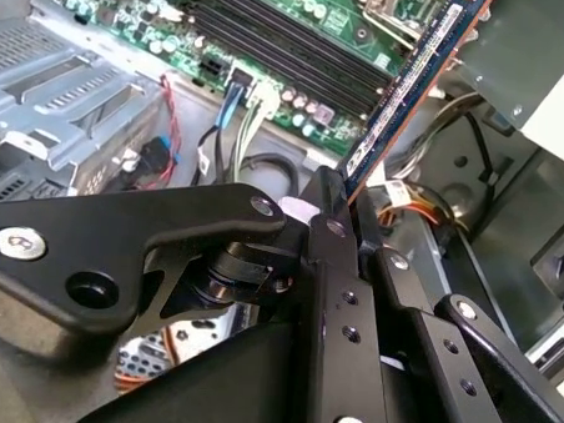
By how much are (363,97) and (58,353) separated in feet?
0.965

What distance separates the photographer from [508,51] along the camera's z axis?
24.2cm

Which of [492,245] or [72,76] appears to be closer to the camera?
[72,76]

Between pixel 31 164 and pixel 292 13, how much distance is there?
0.233m

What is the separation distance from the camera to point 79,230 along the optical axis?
77mm

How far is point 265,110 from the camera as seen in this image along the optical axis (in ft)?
1.038

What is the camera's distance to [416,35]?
29.6 centimetres

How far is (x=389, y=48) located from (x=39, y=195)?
27.3cm

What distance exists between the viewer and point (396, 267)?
12.0 cm

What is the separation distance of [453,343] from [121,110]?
0.254m

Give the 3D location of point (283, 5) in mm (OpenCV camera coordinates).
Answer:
(1, -131, 314)

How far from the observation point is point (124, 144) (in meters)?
0.304

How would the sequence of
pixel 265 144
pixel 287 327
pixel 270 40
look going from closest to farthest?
1. pixel 287 327
2. pixel 270 40
3. pixel 265 144

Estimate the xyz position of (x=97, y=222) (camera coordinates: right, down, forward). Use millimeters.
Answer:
(-29, 2, 81)

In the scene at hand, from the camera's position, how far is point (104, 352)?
0.225 feet

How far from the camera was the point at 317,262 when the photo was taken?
100 millimetres

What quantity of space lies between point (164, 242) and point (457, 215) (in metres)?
0.333

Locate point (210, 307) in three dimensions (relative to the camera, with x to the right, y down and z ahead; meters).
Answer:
(-0.015, 0.020, 0.105)

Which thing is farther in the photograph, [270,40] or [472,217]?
[472,217]

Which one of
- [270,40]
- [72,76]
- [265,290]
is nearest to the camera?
[265,290]

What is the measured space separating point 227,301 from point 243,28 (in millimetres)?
250

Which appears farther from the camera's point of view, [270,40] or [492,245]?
[492,245]

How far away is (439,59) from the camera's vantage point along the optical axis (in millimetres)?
130
